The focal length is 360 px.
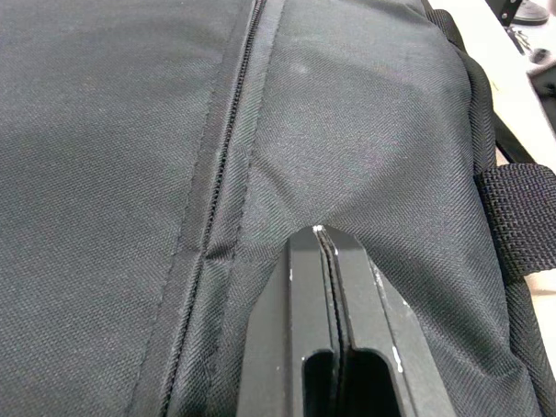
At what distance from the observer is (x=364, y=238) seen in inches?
3.98

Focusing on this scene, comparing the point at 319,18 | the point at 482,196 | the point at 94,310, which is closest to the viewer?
the point at 94,310

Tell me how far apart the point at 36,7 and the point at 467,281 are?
0.209m

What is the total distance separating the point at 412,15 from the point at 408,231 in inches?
5.23

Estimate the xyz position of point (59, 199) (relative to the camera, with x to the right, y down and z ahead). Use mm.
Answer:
(-60, -2, 100)

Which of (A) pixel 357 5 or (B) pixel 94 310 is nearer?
(B) pixel 94 310

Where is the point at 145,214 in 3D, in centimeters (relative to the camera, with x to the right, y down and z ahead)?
(-3.6, 0.2, 9.8)

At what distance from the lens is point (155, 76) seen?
0.427 ft

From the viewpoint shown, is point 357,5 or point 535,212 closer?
point 535,212

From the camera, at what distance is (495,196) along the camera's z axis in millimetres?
113

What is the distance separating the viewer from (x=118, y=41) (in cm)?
14.5

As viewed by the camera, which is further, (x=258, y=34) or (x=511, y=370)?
(x=258, y=34)

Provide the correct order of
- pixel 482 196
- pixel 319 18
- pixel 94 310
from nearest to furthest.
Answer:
1. pixel 94 310
2. pixel 482 196
3. pixel 319 18

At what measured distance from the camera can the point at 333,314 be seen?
0.211 feet

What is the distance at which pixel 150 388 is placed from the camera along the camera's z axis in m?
0.074

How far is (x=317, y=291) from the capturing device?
6.8 centimetres

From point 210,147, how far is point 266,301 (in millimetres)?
58

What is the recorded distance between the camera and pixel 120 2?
0.170 metres

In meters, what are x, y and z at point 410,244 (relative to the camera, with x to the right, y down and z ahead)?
(0.036, 0.010, 0.099)

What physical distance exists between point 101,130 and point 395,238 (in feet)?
0.313

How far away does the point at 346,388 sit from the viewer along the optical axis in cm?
6.3

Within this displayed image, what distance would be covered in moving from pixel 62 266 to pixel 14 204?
0.026 metres
